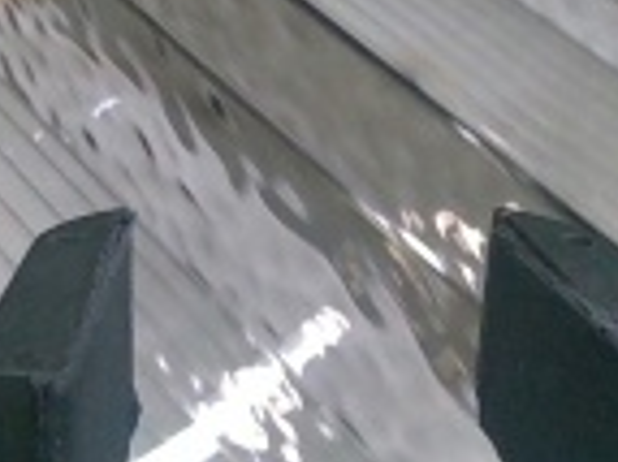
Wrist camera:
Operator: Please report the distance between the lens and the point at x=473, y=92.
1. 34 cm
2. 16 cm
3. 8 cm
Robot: 1
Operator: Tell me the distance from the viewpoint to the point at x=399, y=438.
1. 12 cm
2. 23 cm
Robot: 2
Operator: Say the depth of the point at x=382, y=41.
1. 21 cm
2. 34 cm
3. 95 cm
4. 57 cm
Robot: 2
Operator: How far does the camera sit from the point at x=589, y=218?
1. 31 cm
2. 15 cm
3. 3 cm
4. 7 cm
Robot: 1
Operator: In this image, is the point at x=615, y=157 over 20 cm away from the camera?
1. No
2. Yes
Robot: 2
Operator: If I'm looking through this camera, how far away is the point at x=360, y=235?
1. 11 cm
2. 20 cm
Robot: 2
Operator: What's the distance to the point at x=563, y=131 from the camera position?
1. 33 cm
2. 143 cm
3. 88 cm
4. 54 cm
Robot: 1
